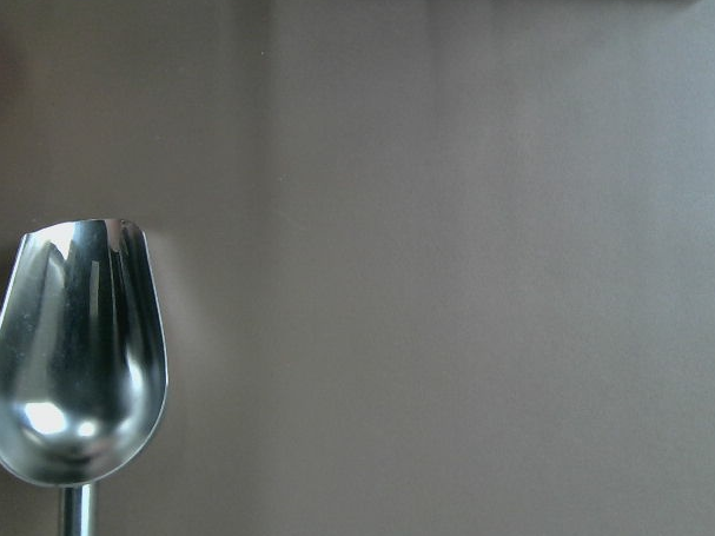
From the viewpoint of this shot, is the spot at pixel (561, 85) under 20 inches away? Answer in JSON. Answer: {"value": true}
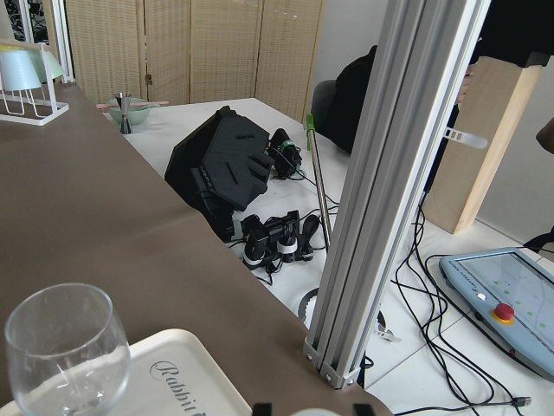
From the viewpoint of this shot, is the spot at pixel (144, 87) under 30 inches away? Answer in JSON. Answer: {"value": false}
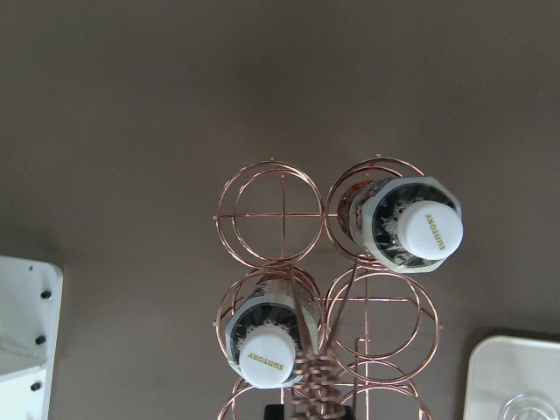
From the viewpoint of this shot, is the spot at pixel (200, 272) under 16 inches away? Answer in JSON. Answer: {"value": false}
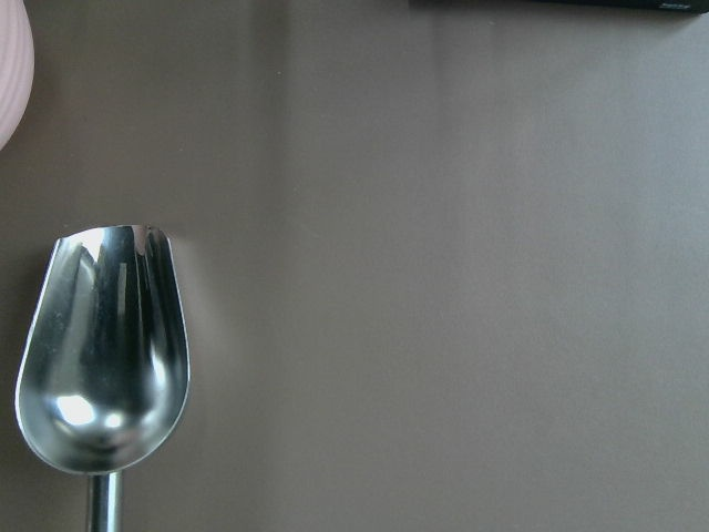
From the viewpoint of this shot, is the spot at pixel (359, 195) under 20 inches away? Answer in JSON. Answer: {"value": true}
